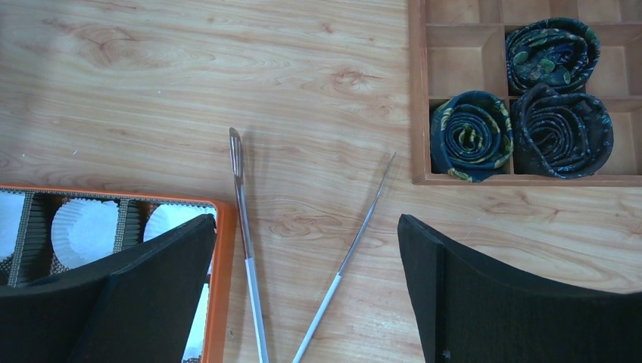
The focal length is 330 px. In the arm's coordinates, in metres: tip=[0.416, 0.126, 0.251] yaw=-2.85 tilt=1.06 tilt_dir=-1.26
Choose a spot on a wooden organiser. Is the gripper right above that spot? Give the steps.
Wooden organiser: at (460, 28)
Going straight down, the gripper lands at: (318, 235)
Error right in the image ≈ 0.160 m
Error up in the image ≈ 0.228 m
Image right, in the arm's axes = (cos(yaw), sin(yaw)) = (cos(-2.85), sin(-2.85)) = (-0.958, -0.287)
Image up, in the arm's axes = (-sin(yaw), cos(yaw)) = (0.287, -0.958)
Move = error right × image right + error up × image up = 0.160 × (-0.958, -0.287) + 0.228 × (0.287, -0.958) = (-0.088, -0.264) m
Goal = tip + move = (0.416, 0.126) + (-0.088, -0.264) = (0.328, -0.138) m
Length of the move = √((-0.088)² + (-0.264)²) = 0.278 m
Lined up (within 0.02 m)? 0.278 ≥ 0.02, so no
